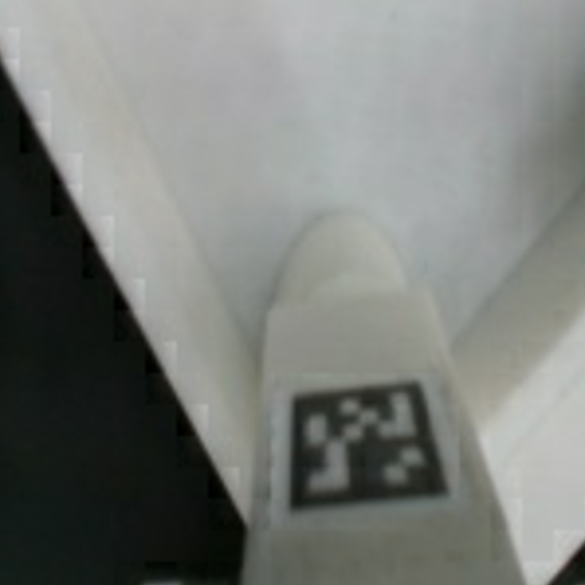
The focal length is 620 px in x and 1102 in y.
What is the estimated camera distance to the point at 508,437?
0.412 feet

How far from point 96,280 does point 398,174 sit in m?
0.070

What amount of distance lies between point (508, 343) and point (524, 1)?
0.140ft

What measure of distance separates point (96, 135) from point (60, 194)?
3.0 centimetres

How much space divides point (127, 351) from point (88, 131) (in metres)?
0.042

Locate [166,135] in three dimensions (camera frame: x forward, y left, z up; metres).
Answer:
(0.138, 0.027, 0.019)

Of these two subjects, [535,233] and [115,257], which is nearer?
[115,257]

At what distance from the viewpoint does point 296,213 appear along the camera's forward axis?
0.466 feet

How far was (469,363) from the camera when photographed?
5.48 inches

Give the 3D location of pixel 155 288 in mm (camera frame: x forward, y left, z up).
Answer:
(120, 26, 0)

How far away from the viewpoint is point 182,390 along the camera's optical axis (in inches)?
4.85

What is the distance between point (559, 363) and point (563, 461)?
12mm

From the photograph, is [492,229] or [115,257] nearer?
[115,257]

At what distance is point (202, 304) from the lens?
5.25 inches

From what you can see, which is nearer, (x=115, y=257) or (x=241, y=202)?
(x=115, y=257)

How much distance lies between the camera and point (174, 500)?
15.7 cm

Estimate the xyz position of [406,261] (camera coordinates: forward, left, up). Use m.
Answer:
(0.144, -0.027, 0.004)

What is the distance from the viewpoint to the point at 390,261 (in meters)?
0.141

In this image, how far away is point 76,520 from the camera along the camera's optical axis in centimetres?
15.7

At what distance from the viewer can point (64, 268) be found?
14.5 centimetres
